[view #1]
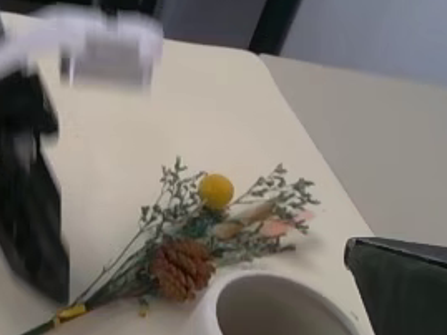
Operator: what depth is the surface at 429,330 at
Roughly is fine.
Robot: 9 cm or so.
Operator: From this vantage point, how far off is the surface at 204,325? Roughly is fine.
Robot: Maybe 21 cm.
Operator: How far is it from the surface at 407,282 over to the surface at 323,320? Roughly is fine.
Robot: About 15 cm, straight-line.
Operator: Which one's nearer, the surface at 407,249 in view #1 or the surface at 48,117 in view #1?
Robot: Pretty sure it's the surface at 407,249 in view #1.
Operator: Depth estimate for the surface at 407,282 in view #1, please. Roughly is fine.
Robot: I'd estimate 9 cm.
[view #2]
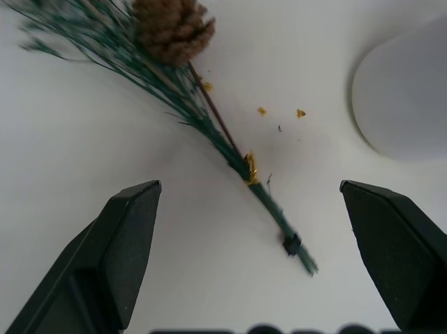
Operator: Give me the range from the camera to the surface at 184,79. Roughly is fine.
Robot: The depth is 15 cm.
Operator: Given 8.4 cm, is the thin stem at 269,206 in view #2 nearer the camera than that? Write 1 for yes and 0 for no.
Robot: 0
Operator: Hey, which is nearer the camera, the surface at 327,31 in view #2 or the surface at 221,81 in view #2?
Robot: Pretty sure it's the surface at 221,81 in view #2.
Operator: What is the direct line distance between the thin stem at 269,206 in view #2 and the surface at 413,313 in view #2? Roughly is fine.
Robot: About 9 cm.
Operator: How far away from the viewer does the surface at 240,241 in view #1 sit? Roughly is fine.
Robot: 45 cm from the camera.
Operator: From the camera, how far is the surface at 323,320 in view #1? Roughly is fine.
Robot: I'd estimate 23 cm.
